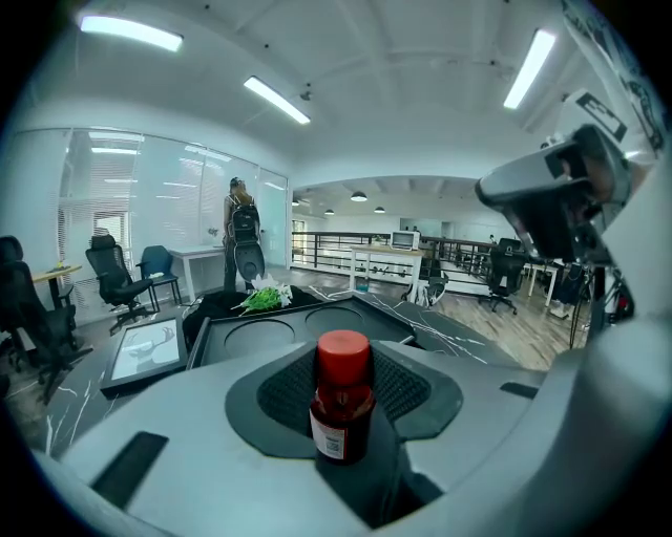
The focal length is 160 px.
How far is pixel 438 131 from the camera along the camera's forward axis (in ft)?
7.20

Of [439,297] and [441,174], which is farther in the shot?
[441,174]

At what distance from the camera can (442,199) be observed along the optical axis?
158.49 inches

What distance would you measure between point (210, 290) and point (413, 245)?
3.34 m

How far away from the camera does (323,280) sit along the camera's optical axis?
317.2cm

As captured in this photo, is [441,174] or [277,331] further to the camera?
[441,174]

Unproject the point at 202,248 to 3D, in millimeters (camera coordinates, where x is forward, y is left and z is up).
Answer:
(1687, 1813, 237)

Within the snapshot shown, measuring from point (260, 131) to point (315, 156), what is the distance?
1366mm

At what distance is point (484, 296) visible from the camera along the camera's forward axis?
2269 millimetres

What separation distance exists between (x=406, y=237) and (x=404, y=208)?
2778 mm

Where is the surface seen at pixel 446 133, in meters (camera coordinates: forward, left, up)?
(2.139, -2.035, 2.536)

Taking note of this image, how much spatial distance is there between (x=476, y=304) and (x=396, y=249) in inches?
63.72

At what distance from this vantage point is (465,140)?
2.01 m

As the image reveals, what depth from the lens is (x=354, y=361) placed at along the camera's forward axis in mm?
79

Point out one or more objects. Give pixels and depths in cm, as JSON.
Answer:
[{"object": "box", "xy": [257, 339], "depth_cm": 16.5}, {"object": "red cap", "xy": [343, 360], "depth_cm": 7.9}, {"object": "backpack", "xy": [243, 236], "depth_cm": 145.5}]

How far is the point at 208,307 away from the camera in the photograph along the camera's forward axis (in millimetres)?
300

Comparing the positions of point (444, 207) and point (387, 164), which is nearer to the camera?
point (387, 164)

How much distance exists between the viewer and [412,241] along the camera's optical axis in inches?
86.11
